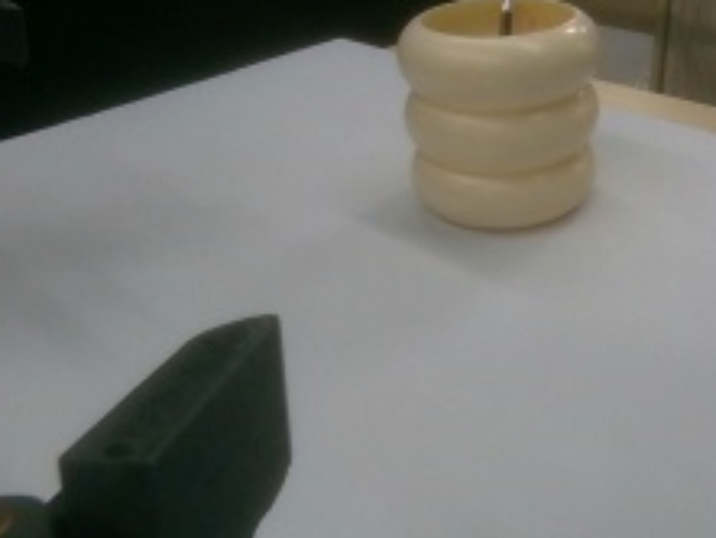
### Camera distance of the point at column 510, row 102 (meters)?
0.327

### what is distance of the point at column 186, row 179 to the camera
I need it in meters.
0.476

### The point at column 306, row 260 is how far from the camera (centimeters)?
37.5

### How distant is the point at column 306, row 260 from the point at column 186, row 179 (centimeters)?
13.9

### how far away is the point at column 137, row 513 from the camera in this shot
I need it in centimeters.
7.0

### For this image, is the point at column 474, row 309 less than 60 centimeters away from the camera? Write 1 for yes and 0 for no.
1

